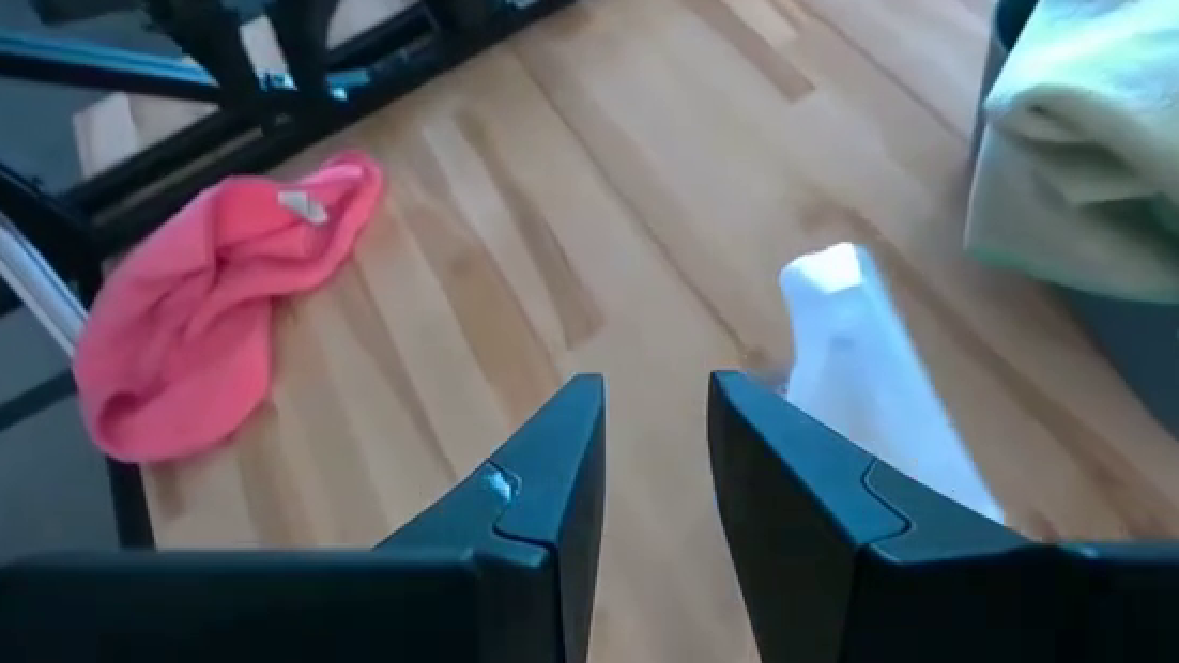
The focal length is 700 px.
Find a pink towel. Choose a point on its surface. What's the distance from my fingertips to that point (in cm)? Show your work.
Where the fingertips would meet: at (675, 411), depth ~ 10.9 cm
Pink towel: at (255, 242), depth ~ 49.2 cm
Ahead = object depth - fingertip depth = 49.2 - 10.9 = 38.3 cm
Right of the fingertips ~ -26.0 cm
Down from the fingertips ~ -5.4 cm
Straight-line distance = sqrt(ahead**2 + right**2 + down**2) = sqrt(38.3**2 + (-26.0)**2 + (-5.4)**2) = 46.6 cm
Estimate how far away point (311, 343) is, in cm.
48.3
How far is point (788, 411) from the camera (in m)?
0.09
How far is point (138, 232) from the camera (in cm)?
55.9
